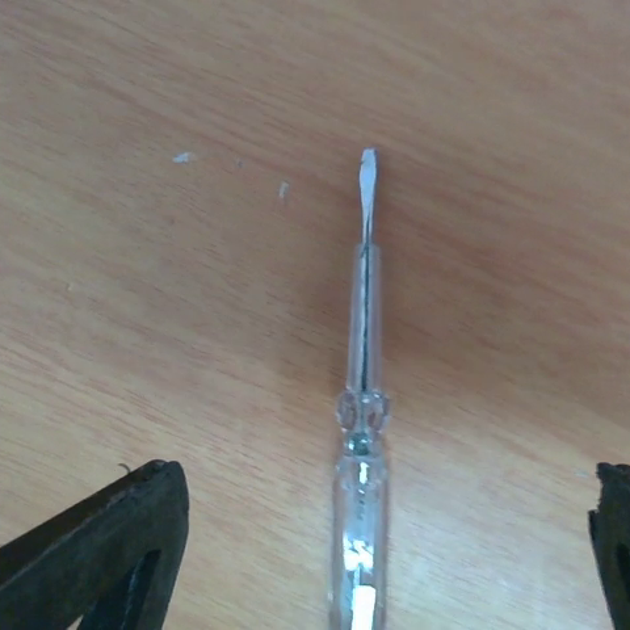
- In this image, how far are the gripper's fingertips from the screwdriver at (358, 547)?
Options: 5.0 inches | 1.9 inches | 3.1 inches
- 1.9 inches
